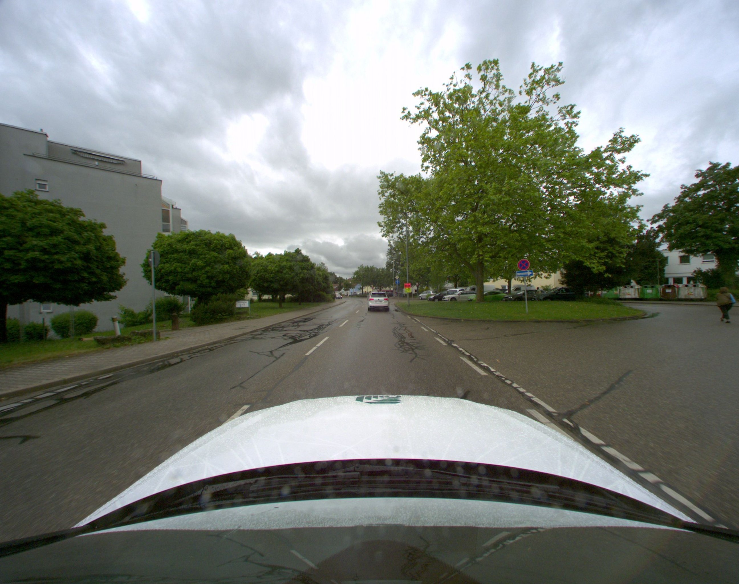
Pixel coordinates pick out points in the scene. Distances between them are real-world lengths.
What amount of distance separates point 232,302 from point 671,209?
1546 inches

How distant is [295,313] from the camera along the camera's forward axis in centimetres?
2204

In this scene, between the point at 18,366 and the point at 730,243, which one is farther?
the point at 730,243

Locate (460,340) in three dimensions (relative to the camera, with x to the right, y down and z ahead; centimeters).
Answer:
(273, 158, 876)

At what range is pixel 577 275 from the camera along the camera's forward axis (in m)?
20.6

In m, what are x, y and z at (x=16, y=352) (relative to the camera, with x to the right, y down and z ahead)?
(-10.64, 1.83, 8.21)

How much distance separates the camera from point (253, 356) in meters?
7.21

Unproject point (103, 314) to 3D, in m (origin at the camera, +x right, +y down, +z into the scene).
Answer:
(-20.14, 1.76, 20.54)

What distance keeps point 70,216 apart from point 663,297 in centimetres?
4122

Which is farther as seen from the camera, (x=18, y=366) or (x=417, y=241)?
(x=417, y=241)

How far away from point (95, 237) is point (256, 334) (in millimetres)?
6359

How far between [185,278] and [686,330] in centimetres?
2394

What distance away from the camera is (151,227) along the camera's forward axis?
22.4 meters

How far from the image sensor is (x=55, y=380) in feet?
18.0

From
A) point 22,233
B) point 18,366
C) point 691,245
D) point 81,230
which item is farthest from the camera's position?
point 691,245

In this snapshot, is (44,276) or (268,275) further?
(268,275)

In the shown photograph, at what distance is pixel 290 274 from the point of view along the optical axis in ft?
83.2

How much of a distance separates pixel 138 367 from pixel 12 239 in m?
6.13

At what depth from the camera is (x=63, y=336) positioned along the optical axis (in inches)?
671

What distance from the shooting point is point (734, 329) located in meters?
10.1

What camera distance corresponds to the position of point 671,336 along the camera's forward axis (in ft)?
29.4

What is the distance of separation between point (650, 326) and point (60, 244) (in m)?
21.5

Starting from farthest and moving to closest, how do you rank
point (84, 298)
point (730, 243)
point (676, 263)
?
point (676, 263) > point (730, 243) > point (84, 298)
